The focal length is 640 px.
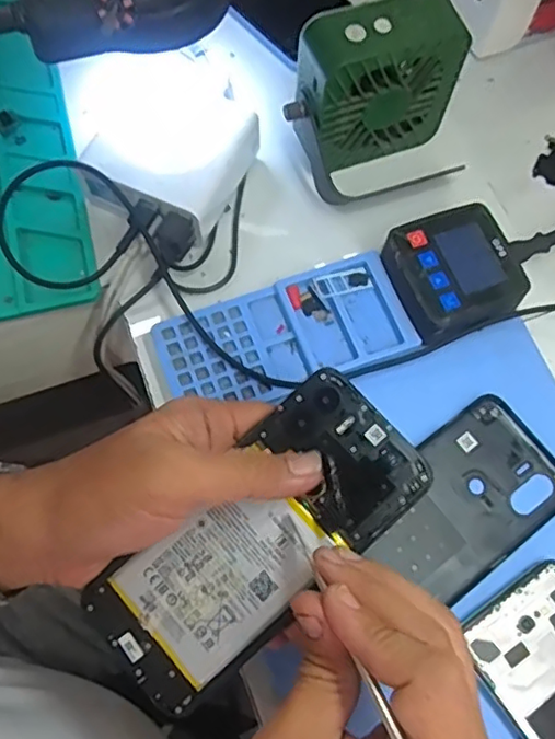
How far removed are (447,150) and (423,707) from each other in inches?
14.82

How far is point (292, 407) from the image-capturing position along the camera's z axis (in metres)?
0.294

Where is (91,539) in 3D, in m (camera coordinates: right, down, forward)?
(-0.075, 0.069, 0.259)

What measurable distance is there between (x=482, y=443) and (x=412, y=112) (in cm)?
22.0

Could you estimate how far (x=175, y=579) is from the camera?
0.944 ft

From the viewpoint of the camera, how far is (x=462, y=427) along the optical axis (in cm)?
37.4

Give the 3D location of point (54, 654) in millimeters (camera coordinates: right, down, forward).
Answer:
(-165, 210, 467)

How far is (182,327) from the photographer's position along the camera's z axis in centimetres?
39.0

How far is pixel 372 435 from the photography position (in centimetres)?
28.8

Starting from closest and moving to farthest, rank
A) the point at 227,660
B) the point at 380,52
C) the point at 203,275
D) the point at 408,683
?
the point at 408,683 < the point at 227,660 < the point at 380,52 < the point at 203,275

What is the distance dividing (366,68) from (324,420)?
0.708 ft

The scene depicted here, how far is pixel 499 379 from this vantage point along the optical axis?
1.268 ft

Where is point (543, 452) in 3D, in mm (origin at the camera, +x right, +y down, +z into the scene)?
(156, 49, 374)

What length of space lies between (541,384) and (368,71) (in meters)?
0.213

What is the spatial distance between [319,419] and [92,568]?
12.3cm

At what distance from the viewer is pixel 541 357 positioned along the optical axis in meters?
0.406

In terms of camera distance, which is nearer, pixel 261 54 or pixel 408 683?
pixel 408 683

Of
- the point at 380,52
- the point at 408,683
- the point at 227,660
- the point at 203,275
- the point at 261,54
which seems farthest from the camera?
the point at 261,54

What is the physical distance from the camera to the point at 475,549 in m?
0.349

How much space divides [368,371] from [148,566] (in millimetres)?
169

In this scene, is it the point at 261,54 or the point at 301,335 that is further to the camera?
the point at 261,54

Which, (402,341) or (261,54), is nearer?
(402,341)

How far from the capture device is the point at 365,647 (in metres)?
0.218
